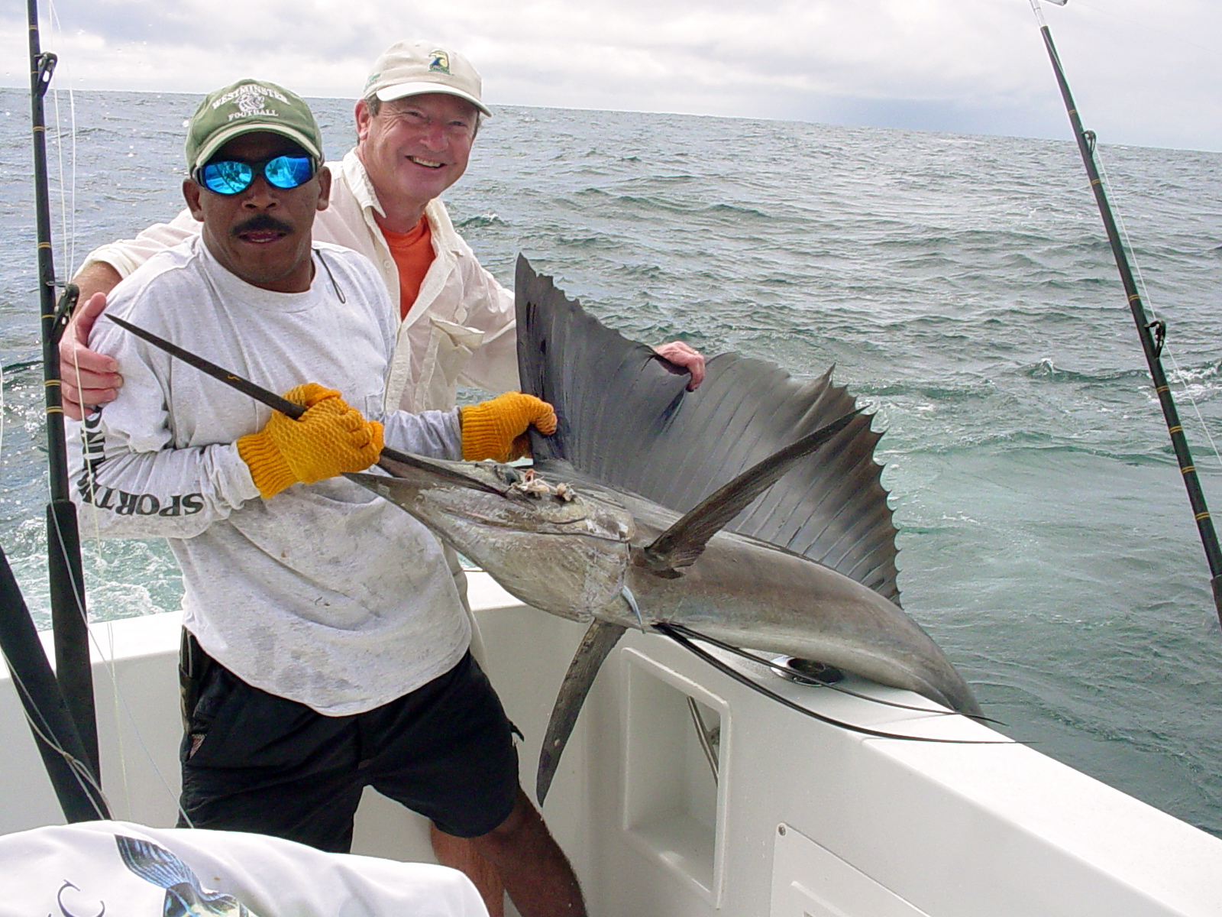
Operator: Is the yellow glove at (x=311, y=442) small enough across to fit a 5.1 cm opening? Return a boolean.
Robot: false
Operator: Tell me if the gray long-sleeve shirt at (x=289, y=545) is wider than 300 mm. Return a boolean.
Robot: true
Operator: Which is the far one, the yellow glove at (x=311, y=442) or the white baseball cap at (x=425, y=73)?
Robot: That's the white baseball cap.
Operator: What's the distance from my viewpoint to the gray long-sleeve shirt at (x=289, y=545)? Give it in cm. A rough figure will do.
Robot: About 193 cm from the camera.
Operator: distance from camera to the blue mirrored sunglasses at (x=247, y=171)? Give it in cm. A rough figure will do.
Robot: It's 183 cm away.
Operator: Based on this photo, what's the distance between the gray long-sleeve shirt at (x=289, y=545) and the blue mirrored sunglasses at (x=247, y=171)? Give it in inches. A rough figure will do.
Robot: About 19 in.
